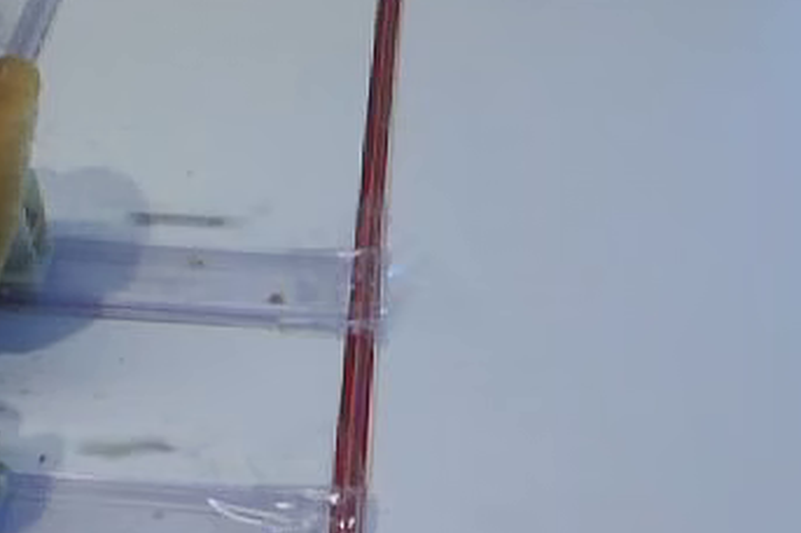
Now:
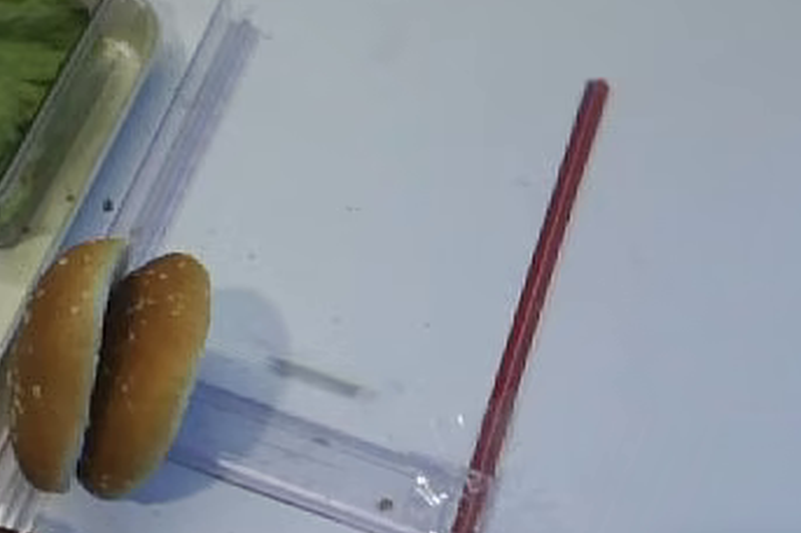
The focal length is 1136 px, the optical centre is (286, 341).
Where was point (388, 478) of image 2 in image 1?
[273, 277]
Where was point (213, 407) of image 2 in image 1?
[80, 262]
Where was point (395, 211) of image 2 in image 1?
[227, 83]
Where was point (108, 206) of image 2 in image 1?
out of view
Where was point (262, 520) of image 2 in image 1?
[151, 339]
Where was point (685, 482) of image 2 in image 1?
[569, 223]
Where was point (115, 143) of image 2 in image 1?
out of view
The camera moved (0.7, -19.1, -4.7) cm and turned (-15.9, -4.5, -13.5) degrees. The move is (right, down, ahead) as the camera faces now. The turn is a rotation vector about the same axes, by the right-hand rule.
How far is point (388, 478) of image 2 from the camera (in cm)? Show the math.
Match in image 1: (273, 277)
Lens distortion: small
Without the rotation = (273, 277) rotated by (15.9, 4.5, 13.5) degrees = (419, -41)
Shift in y = -41 - 478 = -519 px
Pixels from centre = -41 - 341 = -382 px
Depth = (focal length * move down - pixels from centre * move ahead) / shift = (1136 * (-19.1) - (-382) * (-4.7)) / (-519) = (-21697.6 - 1795.4) / (-519) = -23493 / (-519) = 45.3 cm
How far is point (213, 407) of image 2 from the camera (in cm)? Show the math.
Match in image 1: (80, 262)
Lens distortion: small
Without the rotation = (80, 262) rotated by (15.9, 4.5, 13.5) degrees = (224, -103)
Shift in y = -103 - 407 = -510 px
Pixels from centre = -103 - 341 = -444 px
Depth = (focal length * move down - pixels from centre * move ahead) / shift = (1136 * (-19.1) - (-444) * (-4.7)) / (-510) = (-21697.6 - 2086.8) / (-510) = -23784.4 / (-510) = 46.6 cm
